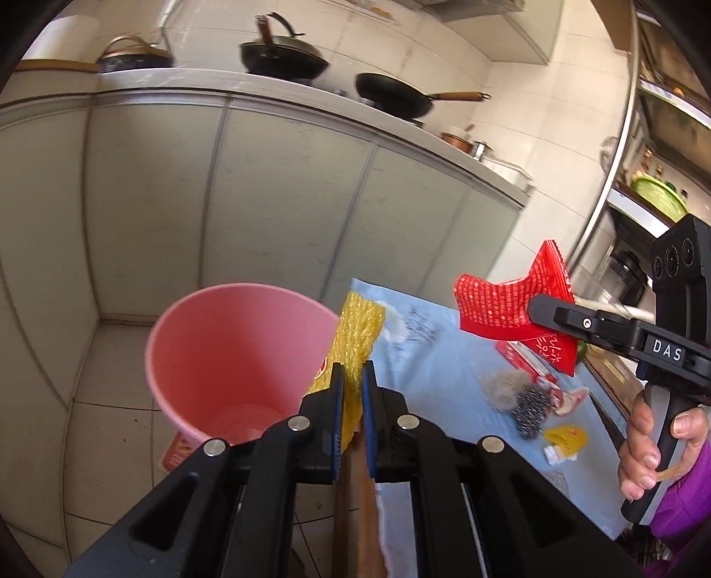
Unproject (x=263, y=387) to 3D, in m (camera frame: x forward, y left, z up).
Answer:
(0.415, 0.147, -0.140)

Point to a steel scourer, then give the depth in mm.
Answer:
(529, 406), 272 mm

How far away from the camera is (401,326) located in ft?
1.249

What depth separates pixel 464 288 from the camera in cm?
17.2

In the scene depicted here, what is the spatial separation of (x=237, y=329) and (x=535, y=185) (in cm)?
125.4

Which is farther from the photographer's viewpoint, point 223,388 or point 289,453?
point 223,388

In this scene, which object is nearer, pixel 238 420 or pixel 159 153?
pixel 238 420

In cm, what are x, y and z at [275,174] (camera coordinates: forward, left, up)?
(61.9, 19.8, 32.1)

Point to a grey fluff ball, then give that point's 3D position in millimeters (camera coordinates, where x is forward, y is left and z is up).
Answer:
(504, 384), at (303, -193, -105)

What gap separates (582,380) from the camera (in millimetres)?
467

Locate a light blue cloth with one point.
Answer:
(448,368)

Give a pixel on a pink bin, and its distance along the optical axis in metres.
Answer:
[213, 351], 0.332 metres

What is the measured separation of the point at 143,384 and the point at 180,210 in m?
0.492

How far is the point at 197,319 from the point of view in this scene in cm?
28.8

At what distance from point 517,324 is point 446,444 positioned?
11.6 cm

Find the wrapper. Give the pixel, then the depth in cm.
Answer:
(501, 298), 15.3 cm

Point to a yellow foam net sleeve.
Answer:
[357,333]

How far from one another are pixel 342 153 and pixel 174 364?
628 millimetres

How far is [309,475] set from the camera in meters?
0.066

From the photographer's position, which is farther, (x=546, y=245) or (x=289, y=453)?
(x=546, y=245)

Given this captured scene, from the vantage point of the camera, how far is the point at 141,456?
436mm

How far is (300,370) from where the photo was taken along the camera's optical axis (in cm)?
38.3

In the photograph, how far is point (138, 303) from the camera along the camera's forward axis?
66.3cm
